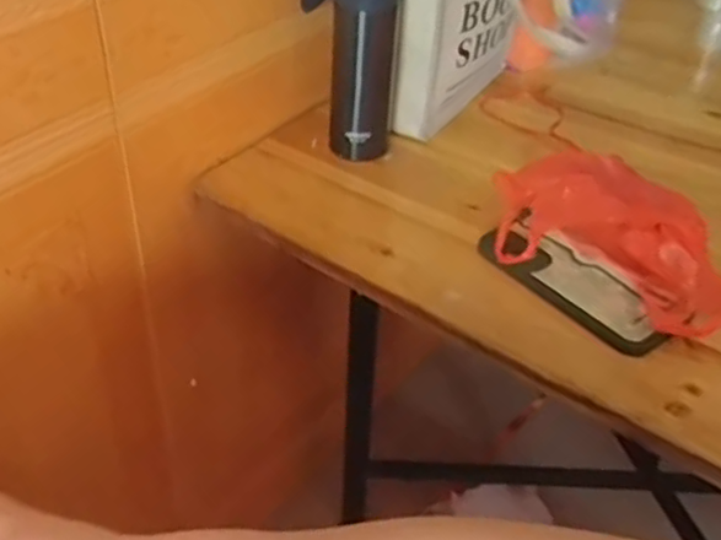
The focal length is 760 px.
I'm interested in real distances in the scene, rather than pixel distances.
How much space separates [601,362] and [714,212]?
23.6 centimetres

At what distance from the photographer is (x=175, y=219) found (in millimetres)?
778

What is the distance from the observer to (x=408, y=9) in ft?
2.505

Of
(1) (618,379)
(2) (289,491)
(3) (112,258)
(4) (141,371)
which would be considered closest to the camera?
(1) (618,379)

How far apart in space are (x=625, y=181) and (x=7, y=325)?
587 mm

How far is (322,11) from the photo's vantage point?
2.563ft

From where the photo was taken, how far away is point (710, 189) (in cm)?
78.5

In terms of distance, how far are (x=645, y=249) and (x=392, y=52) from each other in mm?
306

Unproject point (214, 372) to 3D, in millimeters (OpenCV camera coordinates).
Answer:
(-191, 133, 984)

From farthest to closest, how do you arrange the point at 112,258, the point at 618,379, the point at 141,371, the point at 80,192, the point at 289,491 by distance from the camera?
the point at 289,491 > the point at 141,371 > the point at 112,258 > the point at 80,192 > the point at 618,379

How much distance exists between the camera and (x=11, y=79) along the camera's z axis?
1.791 feet

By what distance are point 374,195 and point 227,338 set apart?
1.074ft

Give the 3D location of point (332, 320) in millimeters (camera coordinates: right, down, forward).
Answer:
(-44, 75, 1148)

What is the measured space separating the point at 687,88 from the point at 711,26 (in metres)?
0.091

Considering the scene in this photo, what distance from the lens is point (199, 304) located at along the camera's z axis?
897 mm

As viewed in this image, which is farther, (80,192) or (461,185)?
(461,185)

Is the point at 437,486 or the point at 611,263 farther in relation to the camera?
the point at 437,486

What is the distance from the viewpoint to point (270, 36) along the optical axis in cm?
78.8

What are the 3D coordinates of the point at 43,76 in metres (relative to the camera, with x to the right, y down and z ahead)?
(-0.252, -0.154, 0.571)

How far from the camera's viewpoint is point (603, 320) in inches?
24.68

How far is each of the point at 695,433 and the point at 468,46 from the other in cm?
45.7

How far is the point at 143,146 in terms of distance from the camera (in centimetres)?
69.5
